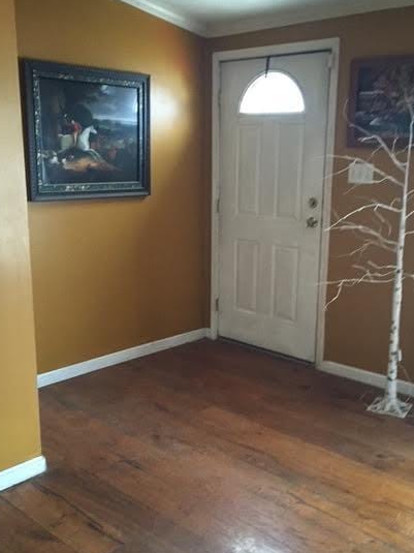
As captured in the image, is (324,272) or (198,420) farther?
(324,272)

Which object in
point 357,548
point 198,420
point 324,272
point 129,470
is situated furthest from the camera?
point 324,272

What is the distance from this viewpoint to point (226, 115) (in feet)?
13.6

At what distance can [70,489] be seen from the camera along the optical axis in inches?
100

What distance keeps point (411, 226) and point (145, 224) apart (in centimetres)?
168

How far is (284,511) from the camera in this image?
240 cm

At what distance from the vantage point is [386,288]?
139 inches

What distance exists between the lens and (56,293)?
3.60 metres

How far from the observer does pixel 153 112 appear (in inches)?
154

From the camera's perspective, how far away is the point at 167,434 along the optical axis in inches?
120

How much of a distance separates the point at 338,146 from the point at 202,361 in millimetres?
1645

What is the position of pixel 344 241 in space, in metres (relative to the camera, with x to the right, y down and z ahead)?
(0.84, -0.21, 3.67)

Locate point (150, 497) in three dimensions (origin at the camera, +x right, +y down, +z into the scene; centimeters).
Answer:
(-24, 93, 249)

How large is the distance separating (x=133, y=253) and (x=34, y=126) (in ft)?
3.47

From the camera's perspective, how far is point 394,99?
3.32 metres

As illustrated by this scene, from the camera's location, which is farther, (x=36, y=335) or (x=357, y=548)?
(x=36, y=335)

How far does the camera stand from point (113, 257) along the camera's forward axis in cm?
386

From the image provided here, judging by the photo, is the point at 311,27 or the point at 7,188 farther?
the point at 311,27

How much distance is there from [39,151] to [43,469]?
5.59 feet

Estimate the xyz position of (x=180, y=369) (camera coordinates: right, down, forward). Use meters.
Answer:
(-0.18, 0.61, 3.92)

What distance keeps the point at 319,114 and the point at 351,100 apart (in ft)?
0.79

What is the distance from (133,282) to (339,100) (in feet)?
5.65

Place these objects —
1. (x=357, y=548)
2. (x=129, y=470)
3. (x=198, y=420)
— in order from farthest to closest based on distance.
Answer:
(x=198, y=420)
(x=129, y=470)
(x=357, y=548)
